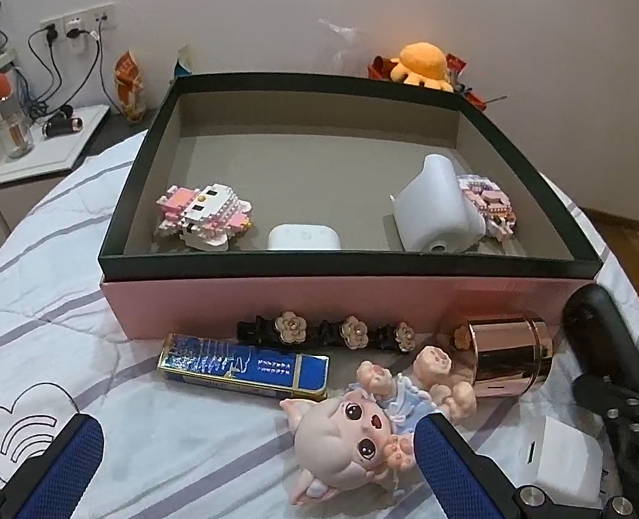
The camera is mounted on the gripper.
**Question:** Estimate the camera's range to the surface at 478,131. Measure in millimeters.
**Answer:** 321 mm

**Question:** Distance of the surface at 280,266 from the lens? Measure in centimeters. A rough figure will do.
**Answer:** 16 cm

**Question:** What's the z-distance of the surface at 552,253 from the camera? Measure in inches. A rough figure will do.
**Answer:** 9 in

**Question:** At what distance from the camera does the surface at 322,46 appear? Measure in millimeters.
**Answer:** 969 mm

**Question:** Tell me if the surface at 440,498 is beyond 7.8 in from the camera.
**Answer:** No

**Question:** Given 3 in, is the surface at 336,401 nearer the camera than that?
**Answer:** No

